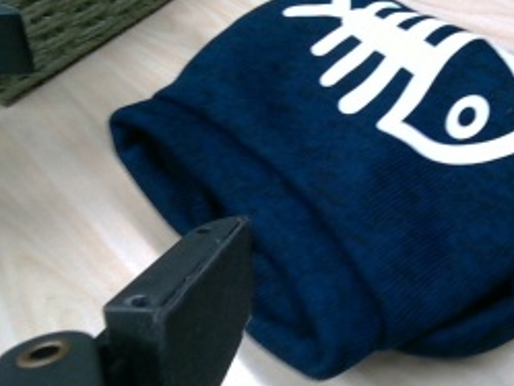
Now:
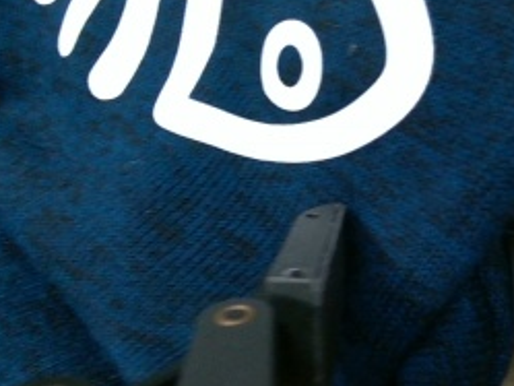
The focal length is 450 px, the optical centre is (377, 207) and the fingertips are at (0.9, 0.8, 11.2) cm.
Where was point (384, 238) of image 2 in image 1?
out of view
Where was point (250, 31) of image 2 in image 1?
[444, 99]
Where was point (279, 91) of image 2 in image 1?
[455, 128]
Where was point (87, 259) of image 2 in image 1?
[341, 194]
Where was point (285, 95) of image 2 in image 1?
[458, 131]
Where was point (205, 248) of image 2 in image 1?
[395, 193]
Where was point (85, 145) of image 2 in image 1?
[327, 132]
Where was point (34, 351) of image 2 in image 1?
[309, 244]
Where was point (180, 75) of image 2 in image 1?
[397, 110]
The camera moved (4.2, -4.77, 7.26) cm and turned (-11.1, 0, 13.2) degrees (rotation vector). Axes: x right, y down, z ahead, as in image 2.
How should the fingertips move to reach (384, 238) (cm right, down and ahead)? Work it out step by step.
In image 1: out of view, so can't triangulate
Depth by eye ~ 8.3 cm
Right of the camera = (x - centre x) * depth / focal length = (384 - 377) * 8.3 / 450 = 0.1 cm
Down from the camera = (y - centre y) * depth / focal length = (238 - 207) * 8.3 / 450 = 0.6 cm
From the fingertips = (right, down, depth) - fingertips = (0.1, 0.6, 8.3) - (0.9, 0.8, 11.2) = (-0.8, -0.2, -2.9) cm
Would closing now pinch that exact spot? maybe
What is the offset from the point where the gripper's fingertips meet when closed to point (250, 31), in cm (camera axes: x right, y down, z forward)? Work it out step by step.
In image 1: (444, 99)
Lens distortion: small
Without the rotation = (444, 99) rotated by (11.1, 0, -13.2) degrees = (410, -12)
Disparity in x = 410 - 250 = 160 px
Pixels from centre = 410 - 377 = 33 px
Depth = (focal length * move right - pixels from centre * move ahead) / disparity = (450 * 4.2 - 33 * 7.26) / 160 = (1890 - 239.58) / 160 = 1650.42 / 160 = 10.3 cm
Right of the camera = (x - centre x) * depth / focal length = (250 - 377) * 10.3 / 450 = -2.9 cm
Down from the camera = (y - centre y) * depth / focal length = (31 - 207) * 10.3 / 450 = -4.0 cm
From the fingertips = (right, down, depth) - fingertips = (-2.9, -4.0, 10.3) - (0.9, 0.8, 11.2) = (-3.8, -4.8, -0.9) cm
Would closing now pinch that exact spot? no
